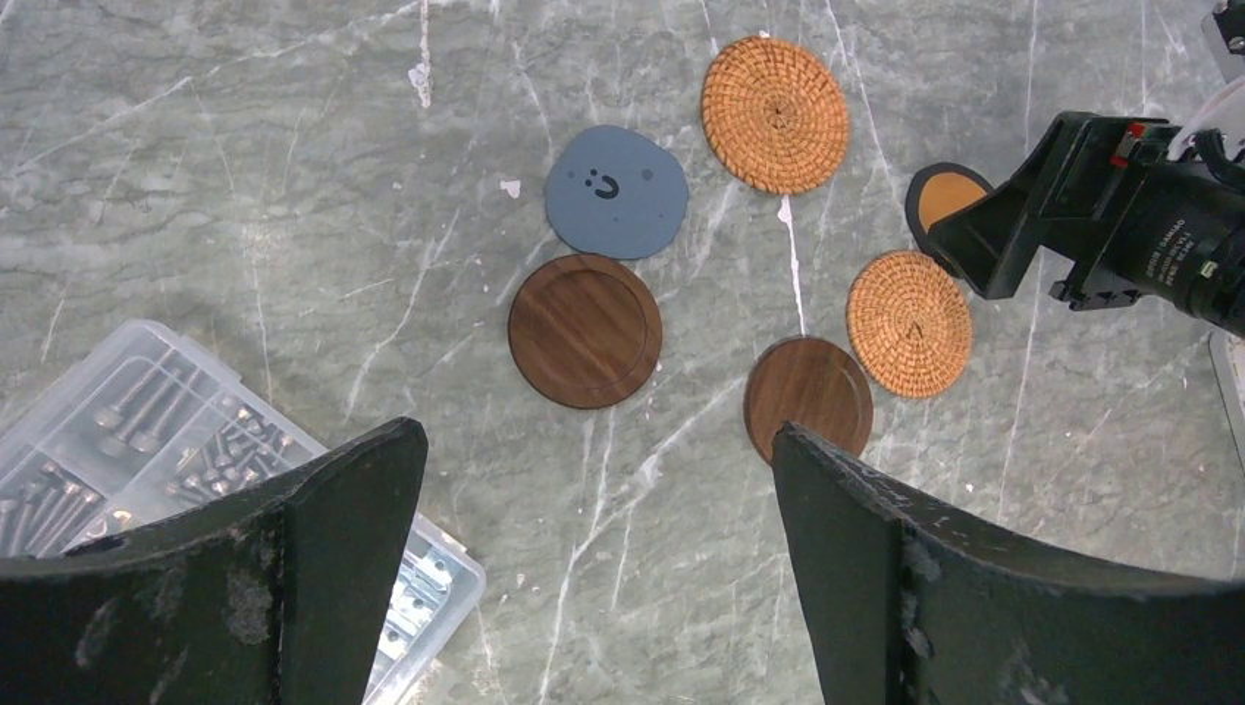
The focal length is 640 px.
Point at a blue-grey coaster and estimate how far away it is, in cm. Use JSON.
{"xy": [615, 187], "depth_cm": 38.4}
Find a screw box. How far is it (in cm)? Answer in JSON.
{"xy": [149, 436], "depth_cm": 30.1}
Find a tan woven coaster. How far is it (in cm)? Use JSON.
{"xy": [771, 99], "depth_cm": 41.7}
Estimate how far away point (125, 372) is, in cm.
29.2
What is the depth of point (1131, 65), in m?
0.517
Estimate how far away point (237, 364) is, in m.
0.323
